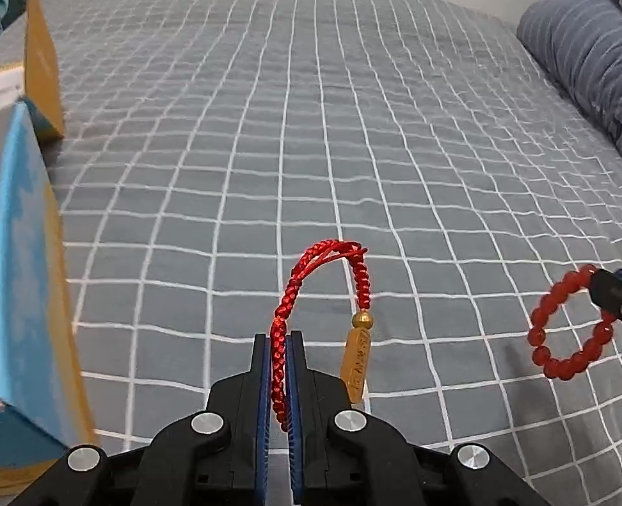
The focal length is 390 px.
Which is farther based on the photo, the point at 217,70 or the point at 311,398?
the point at 217,70

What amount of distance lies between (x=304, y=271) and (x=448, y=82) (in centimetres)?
66.6

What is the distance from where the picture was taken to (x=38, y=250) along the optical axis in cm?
19.1

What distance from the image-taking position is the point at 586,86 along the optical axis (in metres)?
0.665

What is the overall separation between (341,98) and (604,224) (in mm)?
401

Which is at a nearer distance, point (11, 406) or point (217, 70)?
point (11, 406)

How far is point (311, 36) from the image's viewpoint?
73.6cm

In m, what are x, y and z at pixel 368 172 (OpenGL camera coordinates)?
(0.060, 0.083, -0.400)

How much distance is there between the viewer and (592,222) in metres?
0.398

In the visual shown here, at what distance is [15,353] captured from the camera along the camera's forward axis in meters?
0.112

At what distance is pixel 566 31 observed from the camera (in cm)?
68.5

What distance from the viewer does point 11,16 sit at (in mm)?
755

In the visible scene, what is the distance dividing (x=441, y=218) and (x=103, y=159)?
13.65 inches

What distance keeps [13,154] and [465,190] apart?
0.407 metres

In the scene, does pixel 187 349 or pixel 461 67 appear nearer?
pixel 187 349

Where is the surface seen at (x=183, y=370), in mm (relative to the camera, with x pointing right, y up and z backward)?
(-77, -73, -226)

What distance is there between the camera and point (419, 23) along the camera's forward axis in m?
0.845

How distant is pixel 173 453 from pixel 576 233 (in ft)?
1.502

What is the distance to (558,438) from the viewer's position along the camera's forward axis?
21.6 cm

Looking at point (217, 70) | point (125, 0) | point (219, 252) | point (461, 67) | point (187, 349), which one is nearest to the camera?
point (187, 349)

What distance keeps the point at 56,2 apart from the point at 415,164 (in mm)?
1122

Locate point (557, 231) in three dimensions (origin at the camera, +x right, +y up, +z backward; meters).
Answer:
(0.274, 0.023, -0.373)

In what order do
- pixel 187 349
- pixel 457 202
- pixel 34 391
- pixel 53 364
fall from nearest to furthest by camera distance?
pixel 34 391 < pixel 53 364 < pixel 187 349 < pixel 457 202
